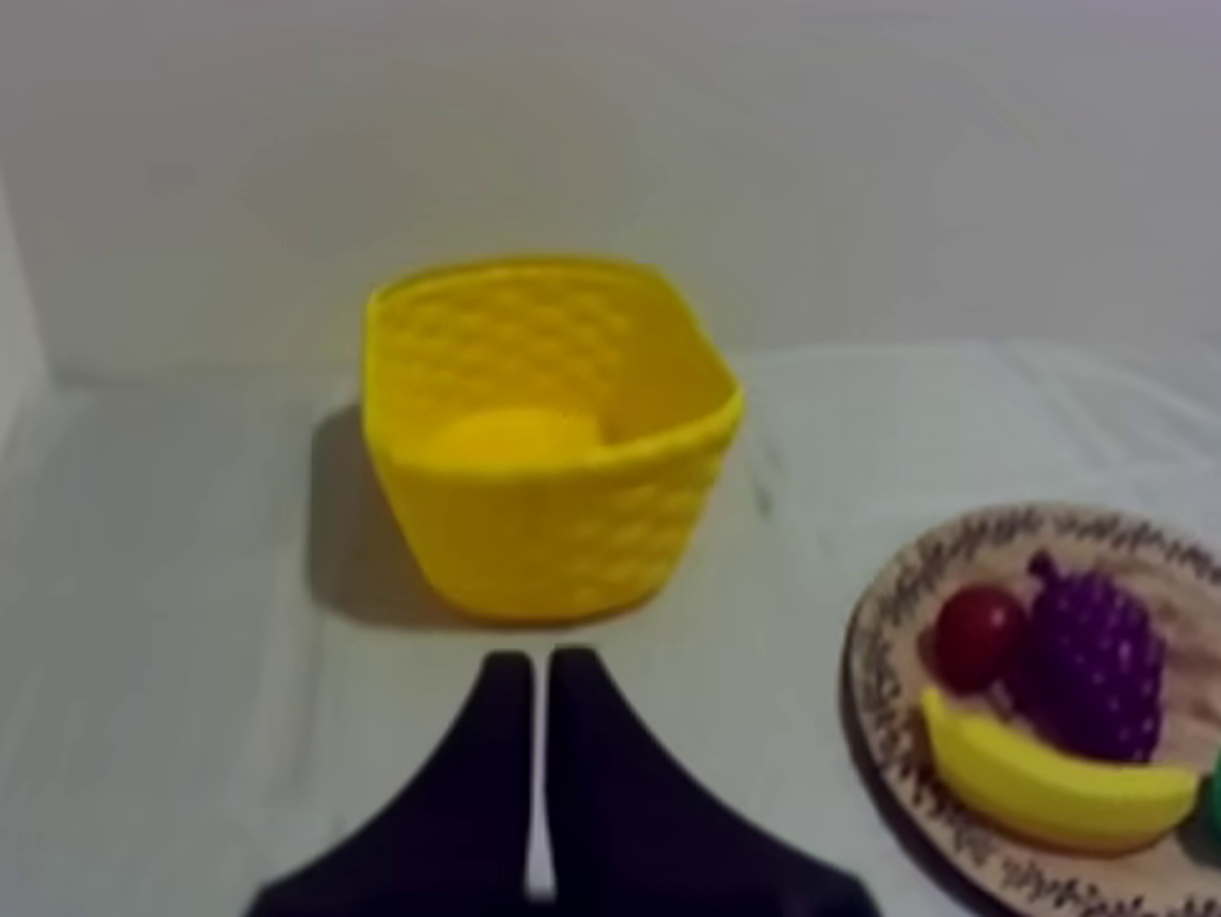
[request] Set the gripper width for the yellow basket: how wide is it (centimeters)? Digits only.
[reply] 17.9
[request] How far is the desk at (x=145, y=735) away from the yellow basket at (x=550, y=469) (centimeters)? Digits only.
[reply] 24.3
